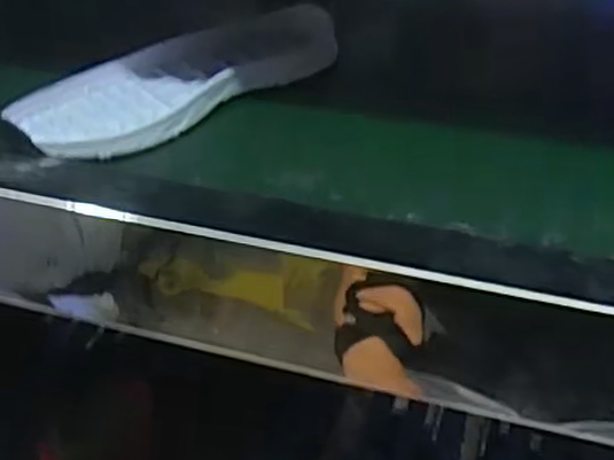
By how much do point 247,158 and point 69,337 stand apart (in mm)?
255

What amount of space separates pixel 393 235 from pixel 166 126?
183 millimetres

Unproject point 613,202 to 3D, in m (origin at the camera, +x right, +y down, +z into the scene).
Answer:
(0.179, -0.016, 0.493)

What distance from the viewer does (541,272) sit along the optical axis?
0.419 meters

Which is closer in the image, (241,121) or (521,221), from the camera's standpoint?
(521,221)

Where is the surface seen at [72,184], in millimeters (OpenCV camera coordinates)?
(-138, -27, 473)

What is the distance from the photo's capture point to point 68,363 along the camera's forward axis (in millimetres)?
678

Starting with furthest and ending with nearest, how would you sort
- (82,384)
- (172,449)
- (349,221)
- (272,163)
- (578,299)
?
(172,449)
(82,384)
(272,163)
(349,221)
(578,299)

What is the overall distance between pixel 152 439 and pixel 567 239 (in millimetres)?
420

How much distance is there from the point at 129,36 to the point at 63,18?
59 mm

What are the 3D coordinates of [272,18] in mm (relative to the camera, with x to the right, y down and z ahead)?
(-27, -160, 627)

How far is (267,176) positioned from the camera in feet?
1.685

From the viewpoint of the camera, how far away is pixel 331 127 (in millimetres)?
583

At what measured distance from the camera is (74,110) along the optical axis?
1.836 ft

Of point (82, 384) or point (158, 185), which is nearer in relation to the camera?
point (158, 185)

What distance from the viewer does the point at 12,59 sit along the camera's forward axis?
2.147 feet

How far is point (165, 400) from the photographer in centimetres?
73.1

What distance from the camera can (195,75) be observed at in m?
0.602

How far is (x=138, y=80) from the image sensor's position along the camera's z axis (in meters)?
0.598

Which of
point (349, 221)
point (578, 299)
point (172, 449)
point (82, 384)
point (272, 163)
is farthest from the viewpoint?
point (172, 449)

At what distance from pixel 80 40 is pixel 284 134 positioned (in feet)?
0.784

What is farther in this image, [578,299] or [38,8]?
[38,8]

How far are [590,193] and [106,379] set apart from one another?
0.411 m
